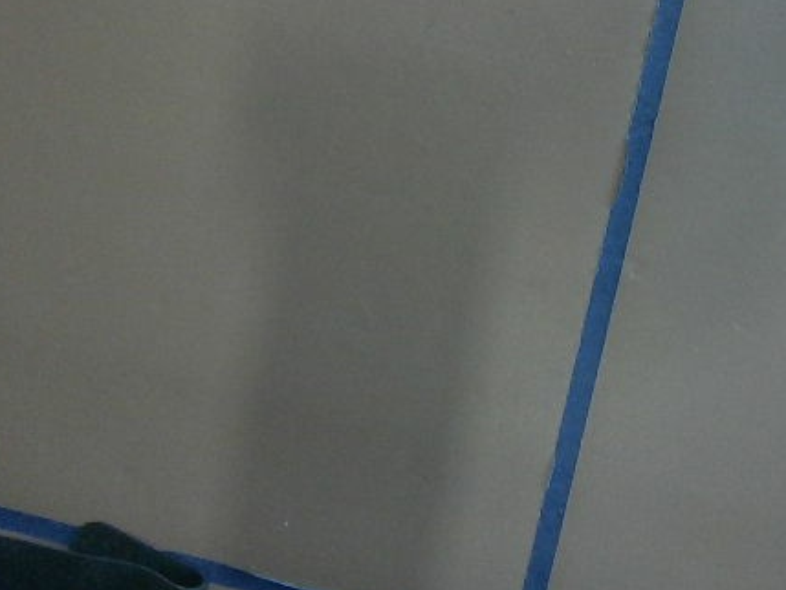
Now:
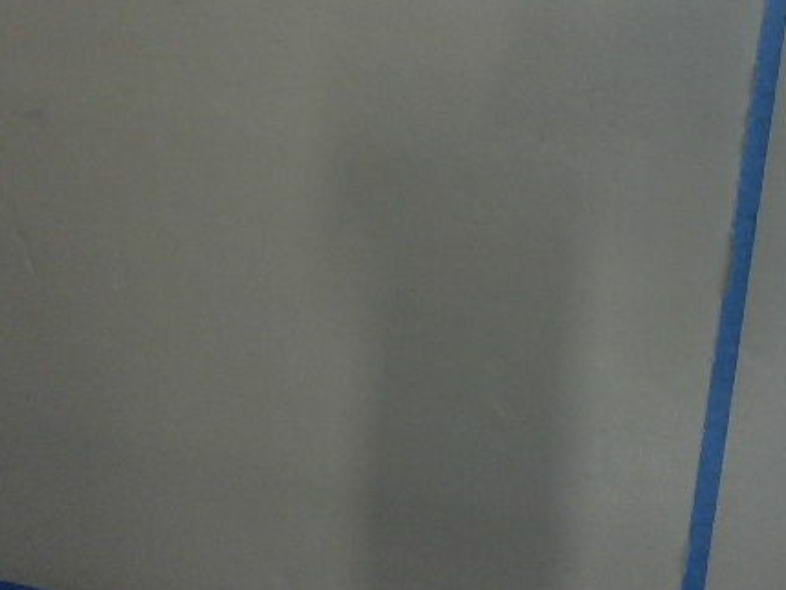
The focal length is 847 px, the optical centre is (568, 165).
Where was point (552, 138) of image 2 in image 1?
[443, 21]
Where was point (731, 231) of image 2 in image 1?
[626, 136]
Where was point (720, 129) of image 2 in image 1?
[624, 25]
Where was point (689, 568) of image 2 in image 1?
[554, 483]
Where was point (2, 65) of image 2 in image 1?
out of view
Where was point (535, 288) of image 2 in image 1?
[414, 182]
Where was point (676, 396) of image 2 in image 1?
[555, 305]
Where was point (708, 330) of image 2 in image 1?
[593, 239]
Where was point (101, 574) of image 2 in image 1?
out of view
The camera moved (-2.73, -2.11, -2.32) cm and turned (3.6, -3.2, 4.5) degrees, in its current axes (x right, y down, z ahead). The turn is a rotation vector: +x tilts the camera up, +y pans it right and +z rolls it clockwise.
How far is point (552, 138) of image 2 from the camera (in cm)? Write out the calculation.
Match in image 1: (443, 21)
Lens distortion: small
Corrected for the turn = (443, 21) rotated by (-3.6, 3.2, -4.5) degrees = (483, 84)
Parallax in x = 483 − 552 = -69 px
Pixels from centre = 483 − 568 = -85 px
Depth = (focal length × move right − pixels from centre × move ahead) ÷ parallax = (847 × (-2.73) − (-85) × (-2.32)) ÷ (-69) = (-2312.31 − 197.2) ÷ (-69) = -2509.51 ÷ (-69) = 36.4 cm
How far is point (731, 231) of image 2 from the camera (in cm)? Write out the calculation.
Match in image 1: (626, 136)
Lens distortion: small
Corrected for the turn = (626, 136) rotated by (-3.6, 3.2, -4.5) degrees = (673, 183)
Parallax in x = 673 − 731 = -58 px
Pixels from centre = 673 − 568 = 105 px
Depth = (focal length × move right − pixels from centre × move ahead) ÷ parallax = (847 × (-2.73) − 105 × (-2.32)) ÷ (-58) = (-2312.31 − (-243.6)) ÷ (-58) = -2068.71 ÷ (-58) = 35.7 cm
